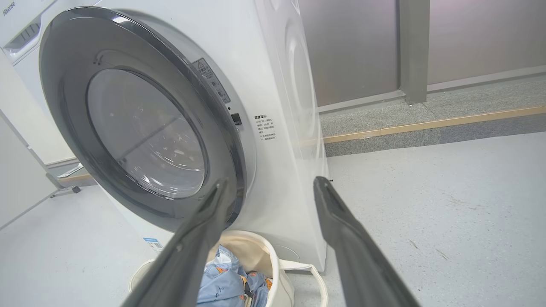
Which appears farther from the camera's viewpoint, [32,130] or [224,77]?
[32,130]

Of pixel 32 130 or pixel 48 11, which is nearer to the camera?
pixel 48 11

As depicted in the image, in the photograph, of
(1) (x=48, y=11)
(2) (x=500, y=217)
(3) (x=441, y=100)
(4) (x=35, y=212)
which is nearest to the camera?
(1) (x=48, y=11)

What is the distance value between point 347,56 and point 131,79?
1061 millimetres

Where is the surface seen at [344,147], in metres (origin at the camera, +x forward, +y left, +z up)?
(1.037, -0.371, 0.029)

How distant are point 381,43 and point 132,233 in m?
1.58

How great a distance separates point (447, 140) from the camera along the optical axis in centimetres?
90.0

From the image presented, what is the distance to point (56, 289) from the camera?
0.82m

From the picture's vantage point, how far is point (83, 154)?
49.5cm

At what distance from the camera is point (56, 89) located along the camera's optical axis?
1.408 ft

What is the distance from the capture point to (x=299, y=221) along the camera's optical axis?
466 millimetres

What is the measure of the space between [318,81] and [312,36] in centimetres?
23.6

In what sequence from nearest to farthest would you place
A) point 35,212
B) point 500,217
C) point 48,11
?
point 48,11 < point 500,217 < point 35,212

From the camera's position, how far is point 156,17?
32.2 cm

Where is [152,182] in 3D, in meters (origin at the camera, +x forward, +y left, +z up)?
(0.542, 0.302, -0.076)

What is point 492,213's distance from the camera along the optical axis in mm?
573

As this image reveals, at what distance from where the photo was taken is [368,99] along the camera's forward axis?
1.18 metres

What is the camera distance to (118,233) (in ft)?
3.47

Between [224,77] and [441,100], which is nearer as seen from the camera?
[224,77]

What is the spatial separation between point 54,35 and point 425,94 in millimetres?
1359

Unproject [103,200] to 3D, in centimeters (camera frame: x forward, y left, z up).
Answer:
(146.7, 118.2, -33.1)

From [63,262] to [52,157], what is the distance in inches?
56.20

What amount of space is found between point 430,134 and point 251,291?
96.4 cm
